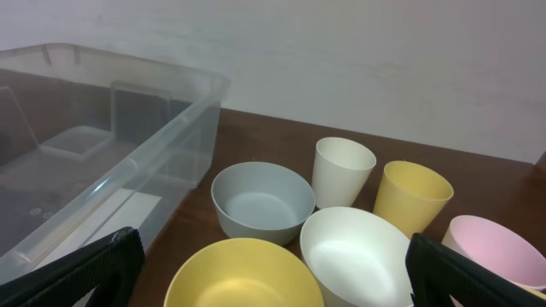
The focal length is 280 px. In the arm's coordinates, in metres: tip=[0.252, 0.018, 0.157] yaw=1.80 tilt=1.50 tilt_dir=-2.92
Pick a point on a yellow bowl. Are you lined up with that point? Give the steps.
Yellow bowl: at (243, 273)
Going straight down, the gripper lands: below the picture
Error right in the picture ~ -0.011 m
Error up in the picture ~ 0.107 m
Picture right, in the arm's axes = (cos(yaw), sin(yaw)) = (cos(1.80), sin(1.80)) = (-0.227, 0.974)
Picture up, in the arm's axes = (-sin(yaw), cos(yaw)) = (-0.974, -0.227)
Move = error right * picture right + error up * picture up = -0.011 * (-0.227, 0.974) + 0.107 * (-0.974, -0.227) = (-0.102, -0.035) m
Goal = tip + move = (0.252, 0.018) + (-0.102, -0.035) = (0.150, -0.017) m
Distance to move = sqrt((-0.102)**2 + (-0.035)**2) = 0.108 m
Lined up (within 0.02 m)? 0.108 >= 0.02, so no
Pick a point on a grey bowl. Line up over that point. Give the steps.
Grey bowl: at (262, 194)
Going straight down, the gripper lands: below the picture
Error right in the picture ~ 0.003 m
Error up in the picture ~ 0.238 m
Picture right, in the arm's axes = (cos(yaw), sin(yaw)) = (cos(1.80), sin(1.80)) = (-0.227, 0.974)
Picture up, in the arm's axes = (-sin(yaw), cos(yaw)) = (-0.974, -0.227)
Move = error right * picture right + error up * picture up = 0.003 * (-0.227, 0.974) + 0.238 * (-0.974, -0.227) = (-0.232, -0.051) m
Goal = tip + move = (0.252, 0.018) + (-0.232, -0.051) = (0.020, -0.033) m
Distance to move = sqrt((-0.232)**2 + (-0.051)**2) = 0.238 m
Lined up already (within 0.02 m)? 0.238 >= 0.02, so no
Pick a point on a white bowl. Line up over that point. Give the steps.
White bowl: at (355, 246)
Going straight down, the gripper lands: below the picture
Error right in the picture ~ 0.113 m
Error up in the picture ~ 0.160 m
Picture right, in the arm's axes = (cos(yaw), sin(yaw)) = (cos(1.80), sin(1.80)) = (-0.227, 0.974)
Picture up, in the arm's axes = (-sin(yaw), cos(yaw)) = (-0.974, -0.227)
Move = error right * picture right + error up * picture up = 0.113 * (-0.227, 0.974) + 0.160 * (-0.974, -0.227) = (-0.181, 0.074) m
Goal = tip + move = (0.252, 0.018) + (-0.181, 0.074) = (0.071, 0.092) m
Distance to move = sqrt((-0.181)**2 + 0.074**2) = 0.196 m
Lined up already (within 0.02 m)? 0.196 >= 0.02, so no
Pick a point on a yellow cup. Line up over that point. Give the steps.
Yellow cup: at (404, 204)
Going straight down, the gripper lands: below the picture
Error right in the picture ~ 0.156 m
Error up in the picture ~ 0.171 m
Picture right, in the arm's axes = (cos(yaw), sin(yaw)) = (cos(1.80), sin(1.80)) = (-0.227, 0.974)
Picture up, in the arm's axes = (-sin(yaw), cos(yaw)) = (-0.974, -0.227)
Move = error right * picture right + error up * picture up = 0.156 * (-0.227, 0.974) + 0.171 * (-0.974, -0.227) = (-0.202, 0.113) m
Goal = tip + move = (0.252, 0.018) + (-0.202, 0.113) = (0.050, 0.131) m
Distance to move = sqrt((-0.202)**2 + 0.113**2) = 0.231 m
Lined up already (within 0.02 m)? 0.231 >= 0.02, so no
